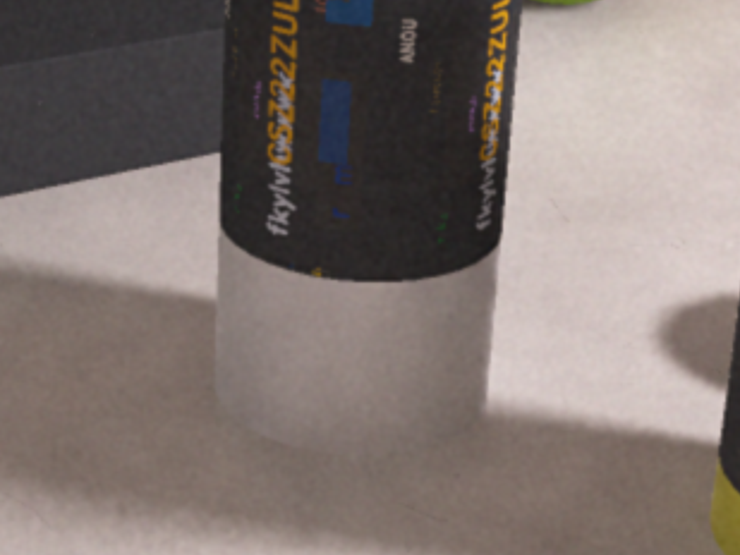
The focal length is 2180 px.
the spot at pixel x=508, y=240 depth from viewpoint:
56 cm.
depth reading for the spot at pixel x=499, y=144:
44 cm.
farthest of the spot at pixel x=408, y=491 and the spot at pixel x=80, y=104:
The spot at pixel x=80, y=104.
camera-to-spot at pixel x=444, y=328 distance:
45 cm.
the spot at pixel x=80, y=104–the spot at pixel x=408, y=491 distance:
17 cm.
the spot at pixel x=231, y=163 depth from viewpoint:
45 cm.
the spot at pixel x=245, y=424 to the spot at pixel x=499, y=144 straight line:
8 cm.
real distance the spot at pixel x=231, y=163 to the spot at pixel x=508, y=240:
13 cm.
